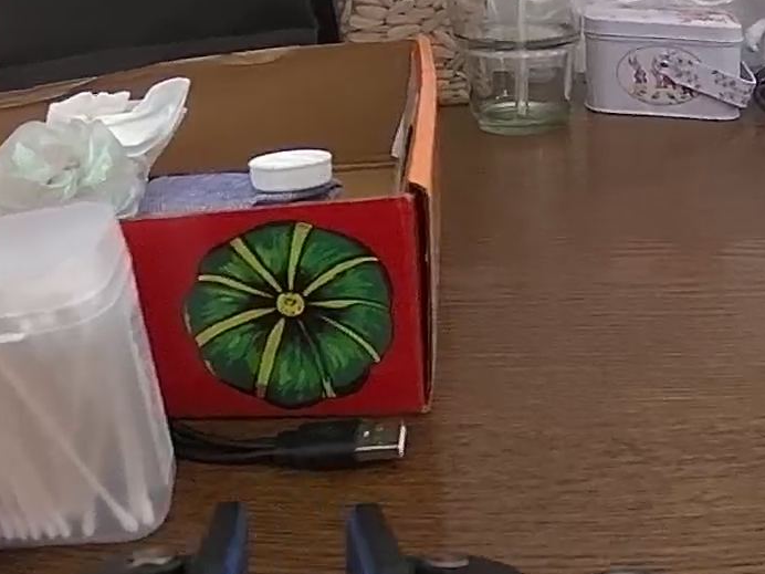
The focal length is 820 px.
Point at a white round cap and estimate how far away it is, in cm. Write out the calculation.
Pixel: (294, 170)
Endpoints: (250, 174), (332, 168)
Size in the image = sqrt((332 - 250)^2 + (174 - 168)^2) = 82 px
Actual size: about 3.0 cm
Distance from the camera = focal length * actual size / size in the image = 820 * 3.0 / 82 = 30.0 cm
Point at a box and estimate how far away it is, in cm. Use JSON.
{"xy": [651, 60], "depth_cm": 46.6}
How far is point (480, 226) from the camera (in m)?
0.363
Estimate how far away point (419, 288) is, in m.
0.224
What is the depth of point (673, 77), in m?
0.465
